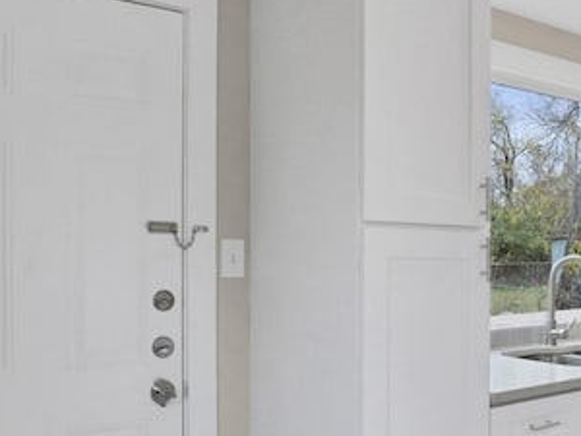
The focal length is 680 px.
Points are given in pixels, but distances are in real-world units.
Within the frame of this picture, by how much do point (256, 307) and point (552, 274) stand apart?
4.58ft

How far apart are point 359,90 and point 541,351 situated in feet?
5.17

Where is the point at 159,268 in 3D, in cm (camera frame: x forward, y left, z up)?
(207, 38, -15)

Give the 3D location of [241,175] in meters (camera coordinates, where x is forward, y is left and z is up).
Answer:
(2.22, 0.15, 0.13)

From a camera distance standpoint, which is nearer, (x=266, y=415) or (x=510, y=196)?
(x=266, y=415)

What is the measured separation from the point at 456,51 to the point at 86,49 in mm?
1027

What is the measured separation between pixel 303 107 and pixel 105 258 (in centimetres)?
71

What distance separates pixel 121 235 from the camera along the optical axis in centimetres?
202

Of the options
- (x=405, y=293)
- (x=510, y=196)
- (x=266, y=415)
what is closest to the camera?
(x=405, y=293)

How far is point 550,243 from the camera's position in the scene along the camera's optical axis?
10.3 feet

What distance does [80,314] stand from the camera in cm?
196

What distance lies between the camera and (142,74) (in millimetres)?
2084

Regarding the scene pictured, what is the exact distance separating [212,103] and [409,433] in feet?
3.78

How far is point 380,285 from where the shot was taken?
169 cm

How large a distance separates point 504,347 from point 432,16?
60.4 inches

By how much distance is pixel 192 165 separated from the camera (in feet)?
6.94

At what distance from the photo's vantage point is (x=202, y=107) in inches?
84.5

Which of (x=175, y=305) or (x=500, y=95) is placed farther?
(x=500, y=95)

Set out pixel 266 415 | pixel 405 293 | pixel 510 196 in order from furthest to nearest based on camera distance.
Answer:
pixel 510 196 > pixel 266 415 > pixel 405 293

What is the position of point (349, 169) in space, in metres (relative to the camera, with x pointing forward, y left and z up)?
(1.72, -0.15, 0.12)

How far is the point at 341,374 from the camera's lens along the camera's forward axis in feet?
5.64

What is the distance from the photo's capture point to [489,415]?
1848mm

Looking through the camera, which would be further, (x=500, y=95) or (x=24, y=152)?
(x=500, y=95)
